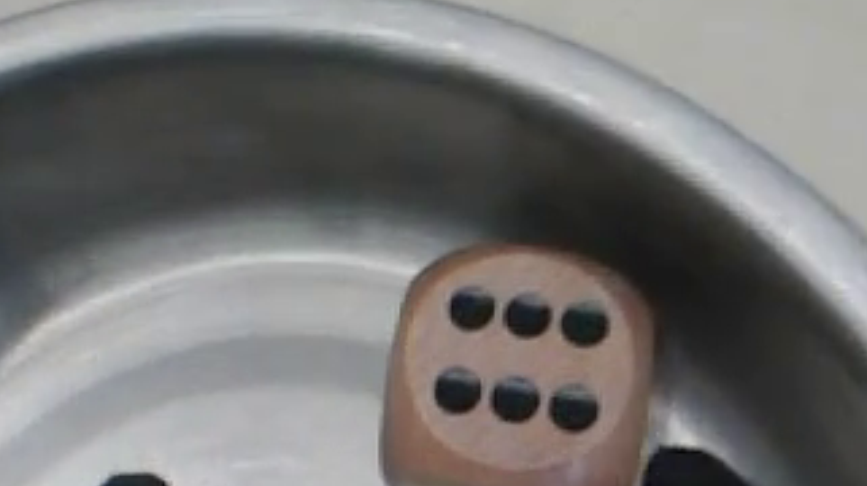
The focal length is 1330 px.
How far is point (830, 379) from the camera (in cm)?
13.2
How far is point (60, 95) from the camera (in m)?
0.155
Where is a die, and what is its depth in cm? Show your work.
Position in the image: (514, 409)
Edges: (386, 377), (646, 409)
Span in pixels = sqrt((646 - 386)^2 + (409 - 377)^2) = 262 px
Physical span: about 2.8 cm
Distance = focal length * physical span / span in pixels = 1330 * 2.8 / 262 = 14.2 cm
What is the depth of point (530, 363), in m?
0.145
